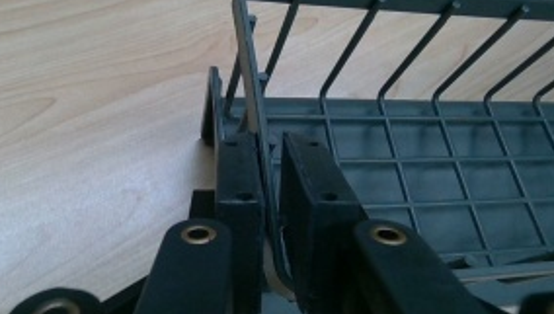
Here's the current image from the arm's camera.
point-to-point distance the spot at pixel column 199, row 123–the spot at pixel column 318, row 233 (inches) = 6
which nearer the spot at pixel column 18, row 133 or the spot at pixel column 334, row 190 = spot at pixel column 334, row 190
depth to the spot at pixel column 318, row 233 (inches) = 3
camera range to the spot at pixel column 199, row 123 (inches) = 8
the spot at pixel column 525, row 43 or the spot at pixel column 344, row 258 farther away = spot at pixel column 525, row 43
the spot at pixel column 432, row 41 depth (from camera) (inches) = 11
